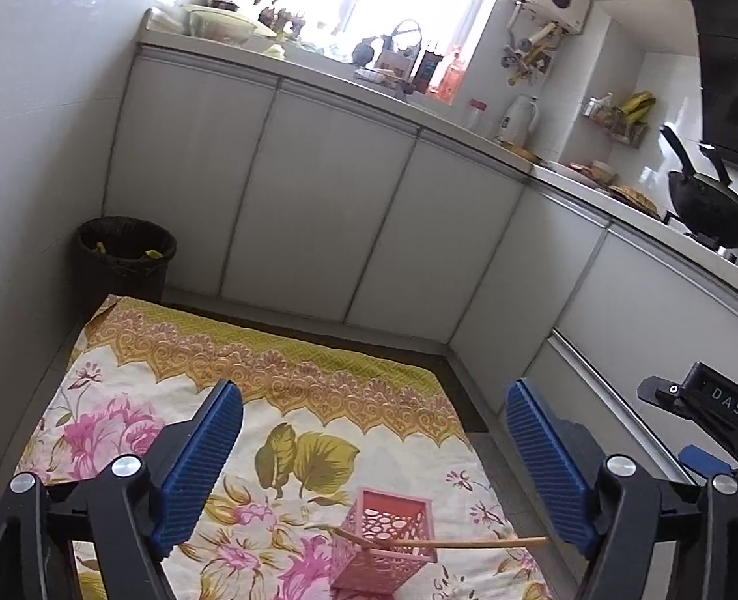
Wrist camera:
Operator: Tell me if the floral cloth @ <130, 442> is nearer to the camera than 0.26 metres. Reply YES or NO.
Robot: NO.
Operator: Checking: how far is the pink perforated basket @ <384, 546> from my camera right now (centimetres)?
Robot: 32.0 centimetres.
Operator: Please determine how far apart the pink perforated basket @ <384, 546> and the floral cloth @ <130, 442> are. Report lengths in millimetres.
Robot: 298 millimetres.
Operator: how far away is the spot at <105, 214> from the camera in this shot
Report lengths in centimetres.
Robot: 92.6 centimetres.
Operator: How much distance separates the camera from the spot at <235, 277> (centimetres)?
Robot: 111.6 centimetres.
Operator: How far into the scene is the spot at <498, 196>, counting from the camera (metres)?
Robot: 1.169 metres.
